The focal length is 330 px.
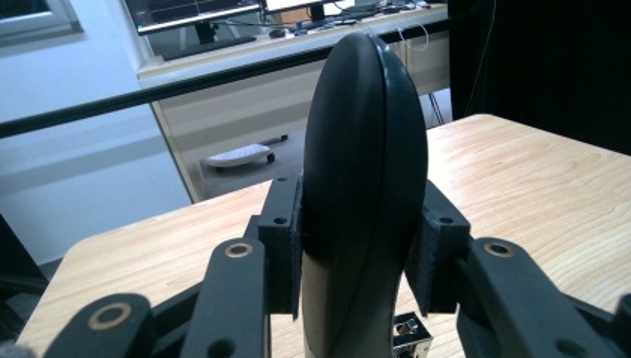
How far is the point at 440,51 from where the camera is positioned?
5.282ft

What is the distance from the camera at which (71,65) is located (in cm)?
114.4

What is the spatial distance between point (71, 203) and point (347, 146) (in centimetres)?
162.7

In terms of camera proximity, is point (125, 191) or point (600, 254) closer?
point (600, 254)

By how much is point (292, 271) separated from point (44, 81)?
1.465 meters

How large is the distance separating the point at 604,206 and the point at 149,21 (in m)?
1.817

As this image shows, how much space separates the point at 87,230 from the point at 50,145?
397mm

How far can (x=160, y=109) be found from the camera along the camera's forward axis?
134.2 cm

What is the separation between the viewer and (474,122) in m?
0.652

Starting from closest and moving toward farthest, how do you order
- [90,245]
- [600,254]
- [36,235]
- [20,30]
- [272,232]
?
[272,232] → [600,254] → [90,245] → [20,30] → [36,235]

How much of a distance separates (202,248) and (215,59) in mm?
1026

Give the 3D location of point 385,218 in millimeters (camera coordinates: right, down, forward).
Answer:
(17, 10, 78)

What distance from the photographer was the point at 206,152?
150.6cm

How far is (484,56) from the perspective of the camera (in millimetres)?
1277

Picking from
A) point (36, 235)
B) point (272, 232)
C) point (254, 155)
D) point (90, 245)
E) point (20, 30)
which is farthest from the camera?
point (254, 155)

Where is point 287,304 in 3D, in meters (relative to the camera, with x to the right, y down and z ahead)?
(-0.007, 0.031, 0.080)

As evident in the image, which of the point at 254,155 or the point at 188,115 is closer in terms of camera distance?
the point at 188,115

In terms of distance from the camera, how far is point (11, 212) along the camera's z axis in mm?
1282

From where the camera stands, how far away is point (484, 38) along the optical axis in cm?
125.5

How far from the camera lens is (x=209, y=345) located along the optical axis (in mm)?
47

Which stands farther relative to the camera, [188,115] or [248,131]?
[248,131]

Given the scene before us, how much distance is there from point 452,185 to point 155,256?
1.415 ft

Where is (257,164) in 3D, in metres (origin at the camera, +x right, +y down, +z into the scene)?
(-0.370, -0.091, 2.090)
